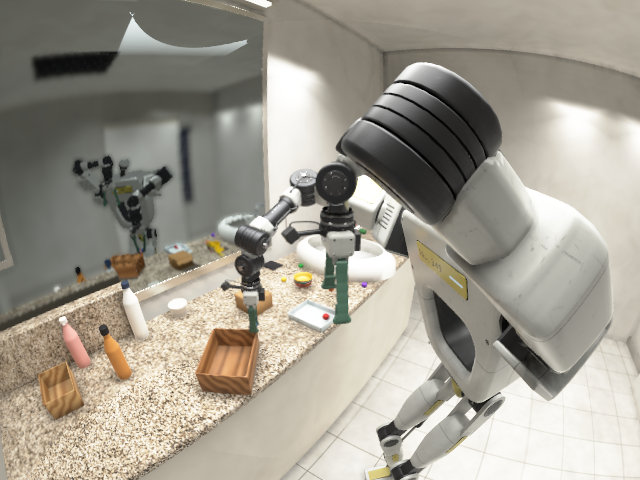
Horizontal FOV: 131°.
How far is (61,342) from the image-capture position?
0.70 metres

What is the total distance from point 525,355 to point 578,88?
277.2 centimetres

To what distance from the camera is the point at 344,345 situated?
1.35 meters

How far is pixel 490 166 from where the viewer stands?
171mm

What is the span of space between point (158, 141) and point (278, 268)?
0.97m

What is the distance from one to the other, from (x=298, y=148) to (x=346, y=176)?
1.48 m

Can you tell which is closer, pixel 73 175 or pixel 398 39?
pixel 73 175

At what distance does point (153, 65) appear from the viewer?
903mm

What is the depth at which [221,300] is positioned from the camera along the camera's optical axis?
1.29 meters

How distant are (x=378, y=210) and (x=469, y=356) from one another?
1.701 feet

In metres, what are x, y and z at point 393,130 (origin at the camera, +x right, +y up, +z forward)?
(0.048, 0.071, 0.168)

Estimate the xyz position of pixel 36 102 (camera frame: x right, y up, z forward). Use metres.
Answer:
(-1.035, 0.502, 0.547)

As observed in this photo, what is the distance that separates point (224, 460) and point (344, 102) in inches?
97.35

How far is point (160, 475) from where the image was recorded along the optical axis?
1.726 feet

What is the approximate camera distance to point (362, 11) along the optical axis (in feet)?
5.27

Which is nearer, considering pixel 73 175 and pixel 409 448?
pixel 73 175

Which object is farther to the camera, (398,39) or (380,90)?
(380,90)

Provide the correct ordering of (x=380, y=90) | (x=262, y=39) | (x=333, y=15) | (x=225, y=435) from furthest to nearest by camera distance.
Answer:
(x=380, y=90) → (x=333, y=15) → (x=262, y=39) → (x=225, y=435)

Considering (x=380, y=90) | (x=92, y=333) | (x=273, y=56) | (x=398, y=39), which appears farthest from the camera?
(x=380, y=90)

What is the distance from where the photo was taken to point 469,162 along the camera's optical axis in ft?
0.55

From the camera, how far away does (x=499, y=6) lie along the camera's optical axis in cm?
111.5

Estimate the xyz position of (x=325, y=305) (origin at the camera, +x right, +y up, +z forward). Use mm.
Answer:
(26, -304, 1275)

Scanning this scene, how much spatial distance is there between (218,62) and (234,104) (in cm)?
25.1
